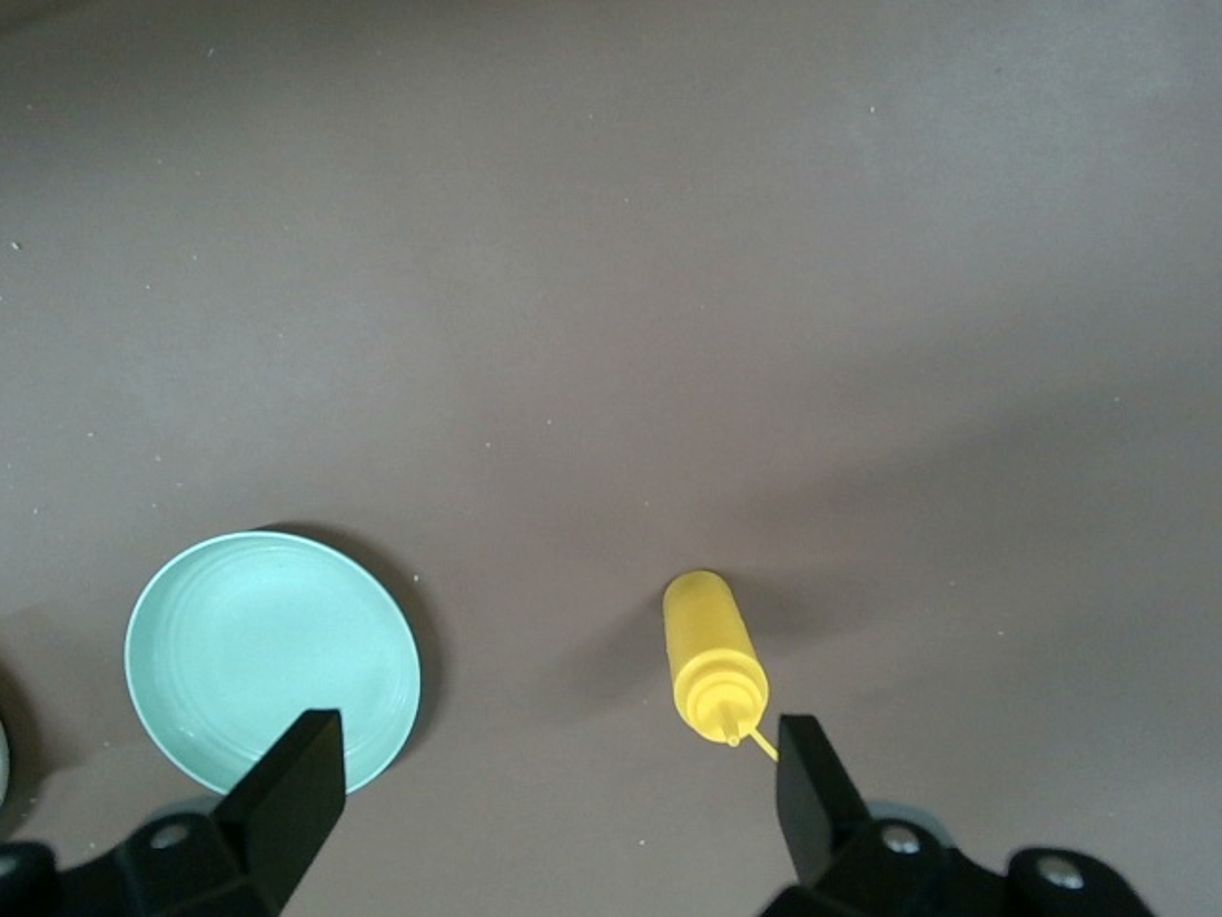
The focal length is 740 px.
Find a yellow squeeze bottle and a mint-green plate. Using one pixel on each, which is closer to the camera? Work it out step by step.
Yellow squeeze bottle: pixel (718, 679), depth: about 35.9 cm
Mint-green plate: pixel (260, 629), depth: about 50.7 cm
Compare the depths: 35.9 < 50.7
Answer: yellow squeeze bottle
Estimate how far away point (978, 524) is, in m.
0.491
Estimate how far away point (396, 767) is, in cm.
53.2
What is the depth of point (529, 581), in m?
0.505
